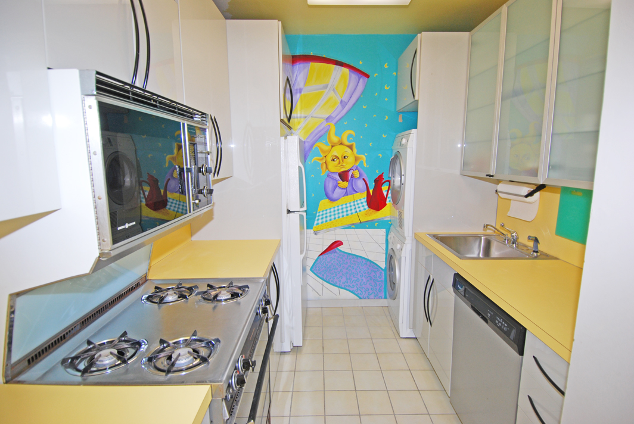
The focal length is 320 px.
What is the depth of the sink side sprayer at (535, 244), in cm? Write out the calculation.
Edge pixels: (529, 235), (536, 254)
Actual size ≈ 11.8 cm
Size in the image = √((536 - 529)² + (254 - 235)²) = 20 px
Distance = focal length × actual size / size in the image = 320 × 11.8 / 20 = 188.8 cm
